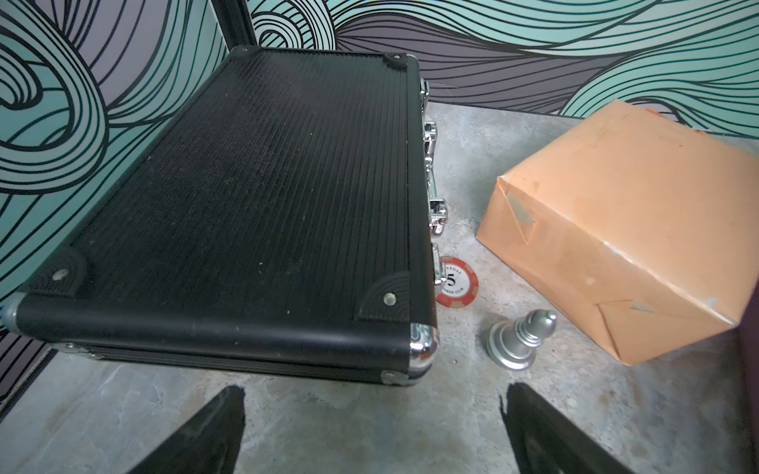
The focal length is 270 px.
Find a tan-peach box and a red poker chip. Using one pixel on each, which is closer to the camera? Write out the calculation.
Tan-peach box: pixel (628, 230), depth ~ 14.8 cm
Red poker chip: pixel (456, 281), depth ~ 19.6 cm
Compare the depths: 14.8 < 19.6
Closer: tan-peach box
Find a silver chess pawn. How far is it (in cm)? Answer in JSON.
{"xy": [522, 341], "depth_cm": 14.4}
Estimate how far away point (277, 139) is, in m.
0.20
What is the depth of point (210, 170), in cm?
17.6
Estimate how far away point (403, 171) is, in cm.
17.9
